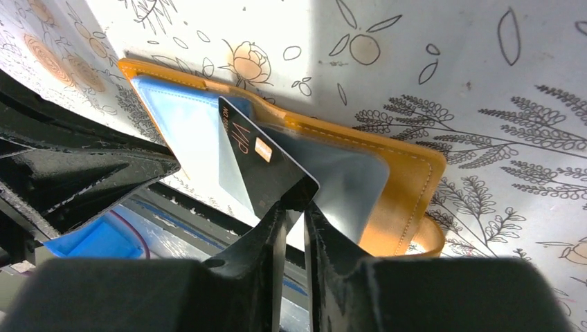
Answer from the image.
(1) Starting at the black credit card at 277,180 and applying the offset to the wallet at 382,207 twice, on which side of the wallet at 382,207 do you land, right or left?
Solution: right
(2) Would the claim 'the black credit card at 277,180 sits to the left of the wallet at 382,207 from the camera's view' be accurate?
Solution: yes
